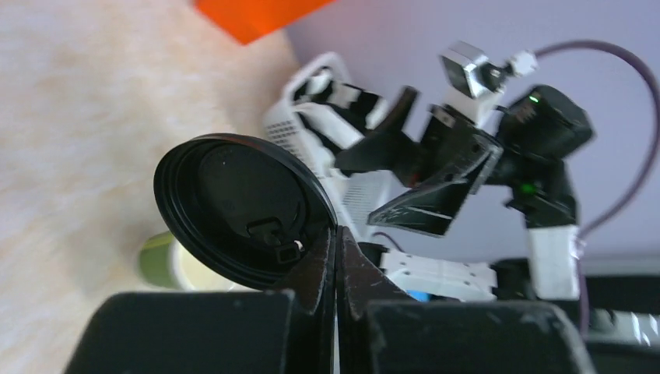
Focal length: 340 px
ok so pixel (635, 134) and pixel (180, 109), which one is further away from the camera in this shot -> pixel (635, 134)
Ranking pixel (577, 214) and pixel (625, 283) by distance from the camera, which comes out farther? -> pixel (625, 283)
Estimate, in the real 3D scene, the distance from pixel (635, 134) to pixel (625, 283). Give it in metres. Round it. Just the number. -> 0.38
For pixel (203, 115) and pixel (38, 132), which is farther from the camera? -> pixel (203, 115)
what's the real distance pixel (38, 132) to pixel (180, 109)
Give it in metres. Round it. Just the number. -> 0.18
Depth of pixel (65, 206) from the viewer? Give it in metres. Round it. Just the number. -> 0.35
